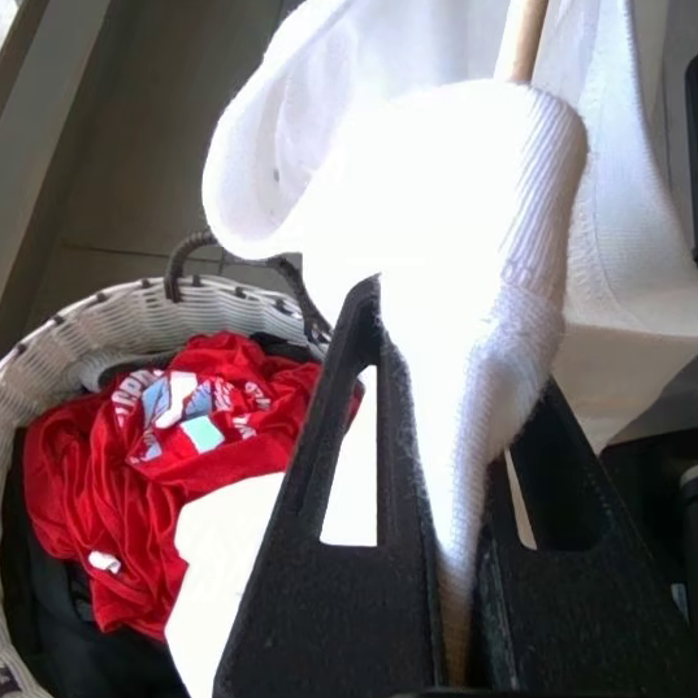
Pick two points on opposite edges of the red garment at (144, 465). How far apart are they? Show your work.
True size: about 21.7 cm
Edges: (75, 561), (238, 335)
Size in pixels = sqrt((238 - 75)^2 + (561 - 335)^2) = 279 px
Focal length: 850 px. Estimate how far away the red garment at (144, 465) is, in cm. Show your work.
Depth = focal length * true size / size in pixels = 850 * 21.7 / 279 = 66.1 cm
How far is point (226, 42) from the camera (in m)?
1.295
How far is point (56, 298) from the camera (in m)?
1.078
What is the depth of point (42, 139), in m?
1.060
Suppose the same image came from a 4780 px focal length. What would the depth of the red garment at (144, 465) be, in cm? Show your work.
Depth = focal length * true size / size in pixels = 4780 * 21.7 / 279 = 371.8 cm
